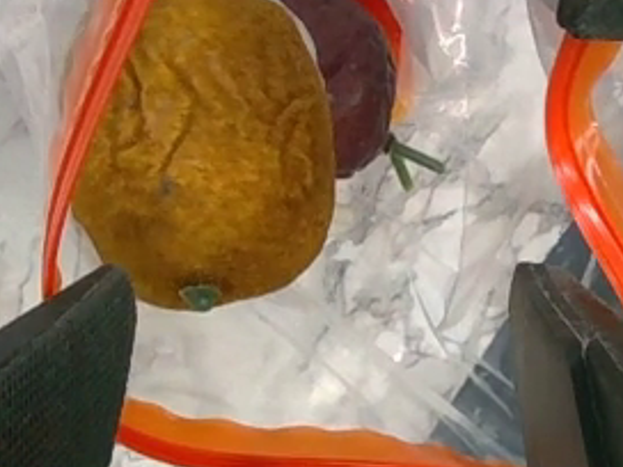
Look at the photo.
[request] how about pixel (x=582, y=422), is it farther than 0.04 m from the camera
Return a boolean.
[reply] true
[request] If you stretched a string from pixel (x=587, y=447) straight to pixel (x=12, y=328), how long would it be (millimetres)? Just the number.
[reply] 66
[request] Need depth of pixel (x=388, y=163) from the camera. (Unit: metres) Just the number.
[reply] 0.352
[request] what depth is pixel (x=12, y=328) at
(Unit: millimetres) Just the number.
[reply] 118
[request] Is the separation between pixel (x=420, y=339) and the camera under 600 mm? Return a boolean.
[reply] true
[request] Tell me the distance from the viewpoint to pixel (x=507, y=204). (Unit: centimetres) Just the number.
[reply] 38.5
